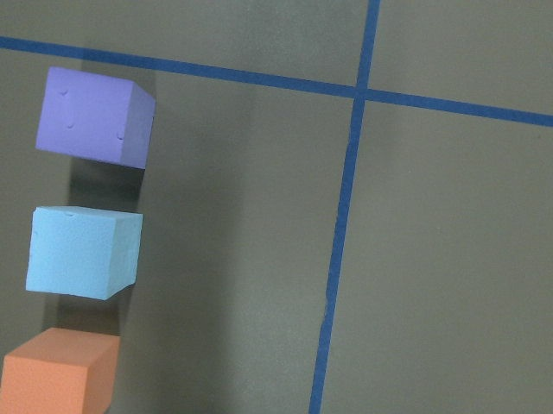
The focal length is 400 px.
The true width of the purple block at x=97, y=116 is 0.081 meters.
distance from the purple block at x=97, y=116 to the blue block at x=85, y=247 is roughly 0.093 meters
